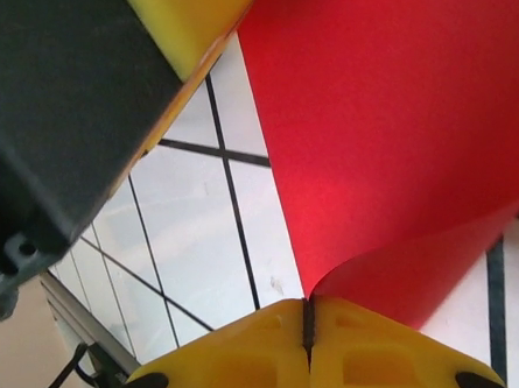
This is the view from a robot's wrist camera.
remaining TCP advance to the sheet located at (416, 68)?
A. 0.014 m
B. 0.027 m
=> B
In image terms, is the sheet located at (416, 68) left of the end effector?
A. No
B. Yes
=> A
